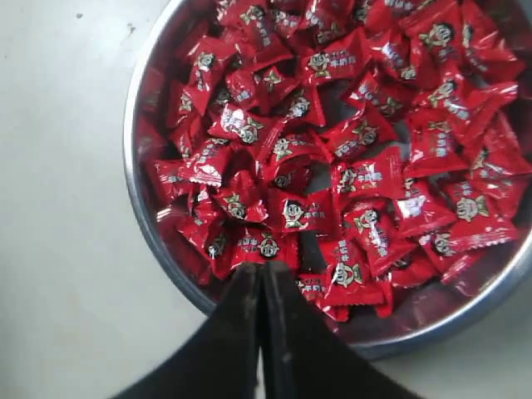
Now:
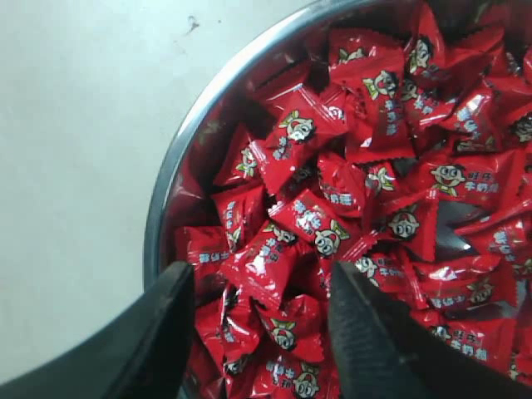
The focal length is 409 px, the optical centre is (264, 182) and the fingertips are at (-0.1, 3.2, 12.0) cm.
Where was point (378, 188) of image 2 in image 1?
[271, 84]
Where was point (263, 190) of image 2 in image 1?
[199, 117]
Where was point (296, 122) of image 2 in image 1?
[202, 57]
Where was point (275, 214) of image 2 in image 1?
[211, 130]
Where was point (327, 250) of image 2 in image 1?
[249, 139]
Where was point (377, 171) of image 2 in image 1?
[268, 73]
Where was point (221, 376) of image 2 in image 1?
[209, 263]
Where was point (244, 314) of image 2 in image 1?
[207, 206]
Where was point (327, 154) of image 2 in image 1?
[231, 73]
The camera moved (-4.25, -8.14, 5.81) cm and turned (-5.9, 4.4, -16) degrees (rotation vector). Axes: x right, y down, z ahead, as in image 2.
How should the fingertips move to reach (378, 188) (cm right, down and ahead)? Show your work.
Match in image 1: (271, 84)
Lens distortion: small
Without the rotation = (271, 84) rotated by (5.9, -4.4, 16) degrees = (273, 40)
Parallax in y = 40 - 188 = -148 px
Pixels from centre = 40 - 182 = -142 px
Depth = (focal length * move down - pixels from centre * move ahead) / parallax = (409 * (-8.14) - (-142) * 5.81) / (-148) = (-3329.26 - (-825.02)) / (-148) = -2504.24 / (-148) = 16.9 cm
Right of the camera = (x - centre x) * depth / focal length = (378 - 264) * 16.9 / 409 = 4.7 cm
Down from the camera = (y - centre y) * depth / focal length = (188 - 182) * 16.9 / 409 = 0.2 cm
From the fingertips = (right, down, depth) - fingertips = (4.7, 0.2, 16.9) - (-0.1, 3.2, 12.0) = (4.8, -3.0, 4.9) cm
If I closed now, would that point be between the fingertips? no
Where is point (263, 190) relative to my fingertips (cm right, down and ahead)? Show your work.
Match in image 1: (199, 117)
Lens distortion: small
Without the rotation = (199, 117) rotated by (5.9, -4.4, 16) degrees = (192, 52)
Parallax in y = 52 - 190 = -138 px
Pixels from centre = 52 - 182 = -130 px
Depth = (focal length * move down - pixels from centre * move ahead) / parallax = (409 * (-8.14) - (-130) * 5.81) / (-138) = (-3329.26 - (-755.3)) / (-138) = -2573.96 / (-138) = 18.7 cm
Right of the camera = (x - centre x) * depth / focal length = (263 - 264) * 18.7 / 409 = 0.0 cm
Down from the camera = (y - centre y) * depth / focal length = (190 - 182) * 18.7 / 409 = 0.4 cm
From the fingertips = (right, down, depth) - fingertips = (0.0, 0.4, 18.7) - (-0.1, 3.2, 12.0) = (0.1, -2.8, 6.7) cm
If I closed now, would that point be between the fingertips? no
